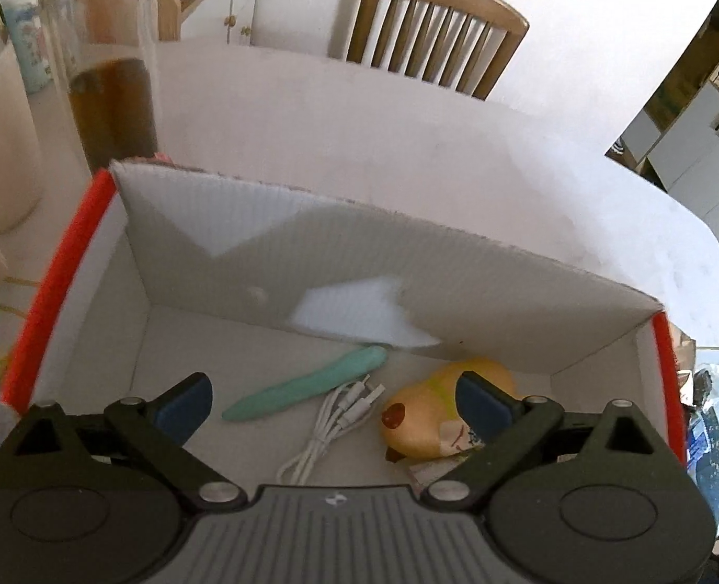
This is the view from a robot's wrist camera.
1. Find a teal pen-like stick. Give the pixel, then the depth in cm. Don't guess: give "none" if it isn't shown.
(305,390), 20.0 cm
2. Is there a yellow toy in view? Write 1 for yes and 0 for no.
1
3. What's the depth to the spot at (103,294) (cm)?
12.8 cm.
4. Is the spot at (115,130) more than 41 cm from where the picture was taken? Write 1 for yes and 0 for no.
0
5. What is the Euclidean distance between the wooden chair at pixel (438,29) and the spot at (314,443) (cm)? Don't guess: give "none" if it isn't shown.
101.1 cm.
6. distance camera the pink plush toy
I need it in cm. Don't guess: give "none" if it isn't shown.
none
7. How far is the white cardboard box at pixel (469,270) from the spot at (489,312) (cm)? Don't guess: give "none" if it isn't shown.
3.6 cm.
